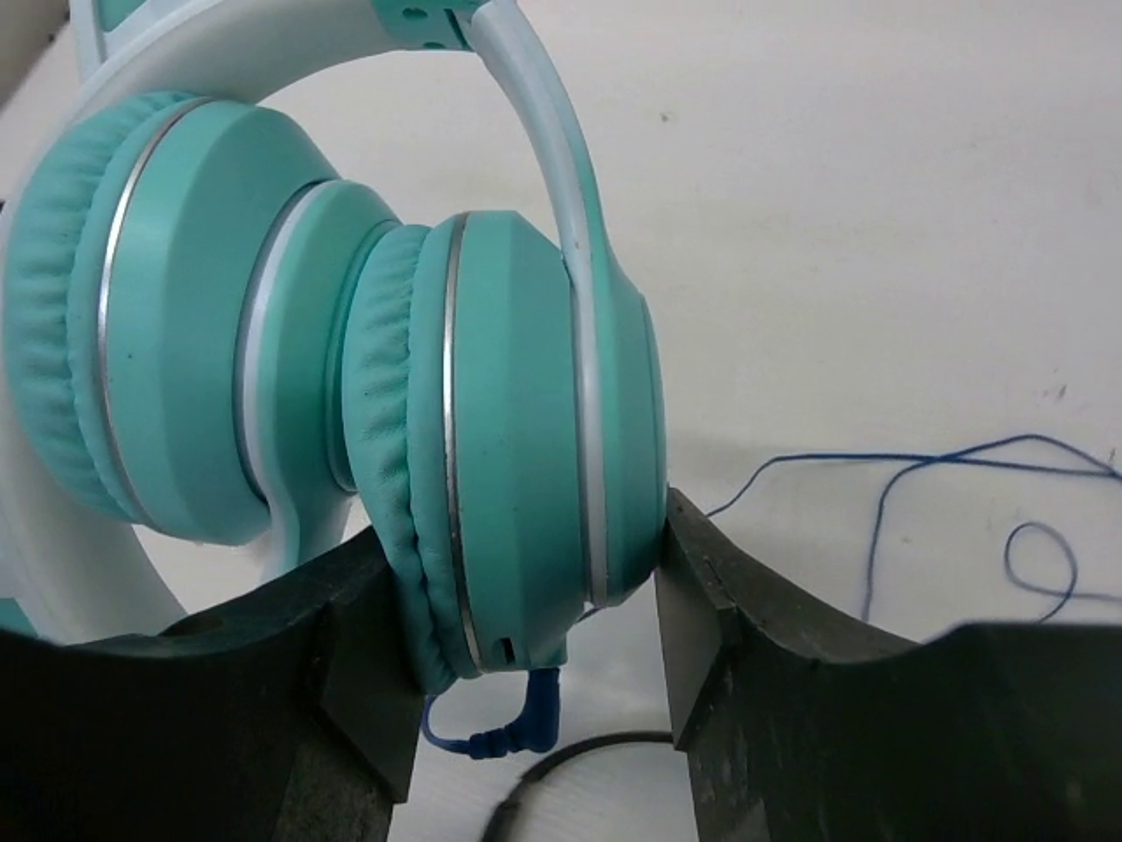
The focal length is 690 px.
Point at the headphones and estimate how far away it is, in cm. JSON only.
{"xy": [242, 351], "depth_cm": 10.9}
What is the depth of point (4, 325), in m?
0.106
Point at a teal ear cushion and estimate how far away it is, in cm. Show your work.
Location: (63, 214)
Opposite edges: (60, 483), (108, 110)
Size in the image = √((108 - 60)² + (483 - 110)²) = 376 px
Actual size ≈ 6.2 cm
Distance = focal length · actual size / size in the image = 690 · 6.2 / 376 = 11.4 cm
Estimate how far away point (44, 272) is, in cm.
10.4
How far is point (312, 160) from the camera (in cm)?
12.6
